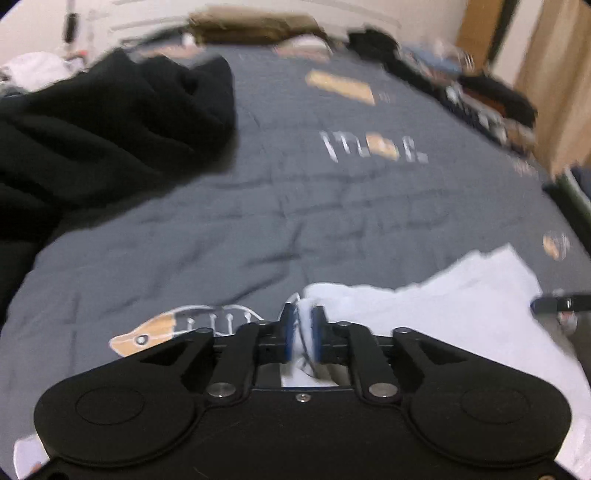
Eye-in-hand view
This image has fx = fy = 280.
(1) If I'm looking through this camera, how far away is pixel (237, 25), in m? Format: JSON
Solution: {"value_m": 0.912}
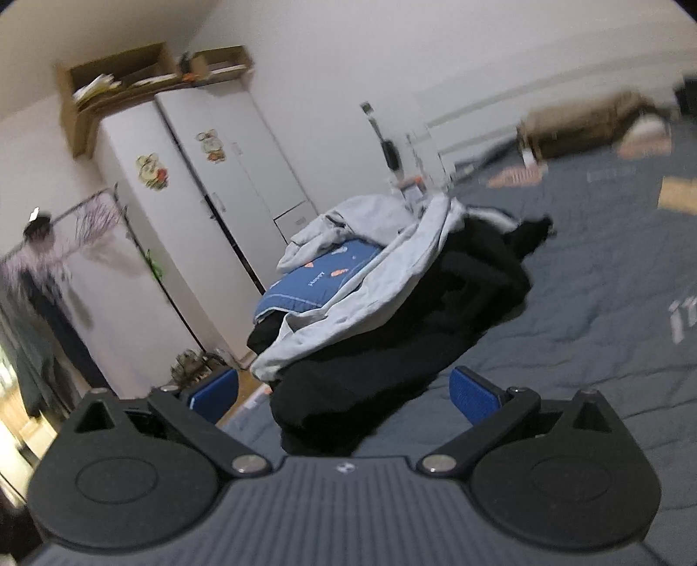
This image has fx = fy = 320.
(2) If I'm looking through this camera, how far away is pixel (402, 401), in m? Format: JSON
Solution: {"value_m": 0.415}
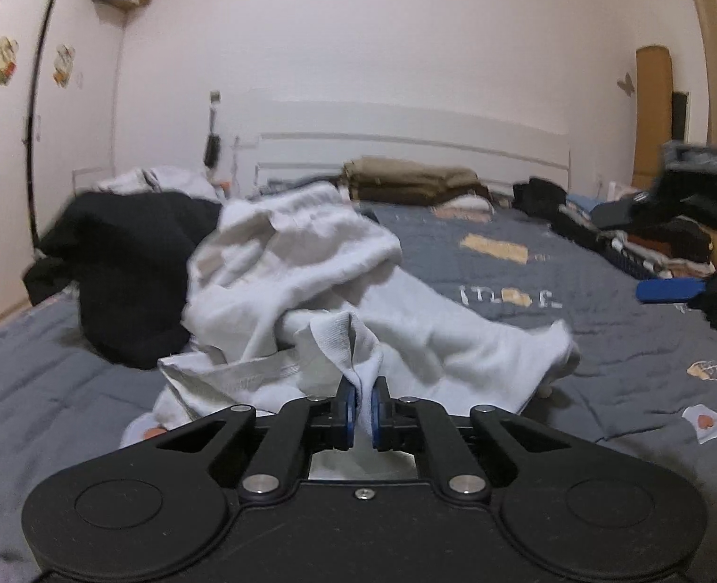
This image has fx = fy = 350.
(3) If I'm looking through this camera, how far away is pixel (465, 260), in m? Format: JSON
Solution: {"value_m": 0.773}
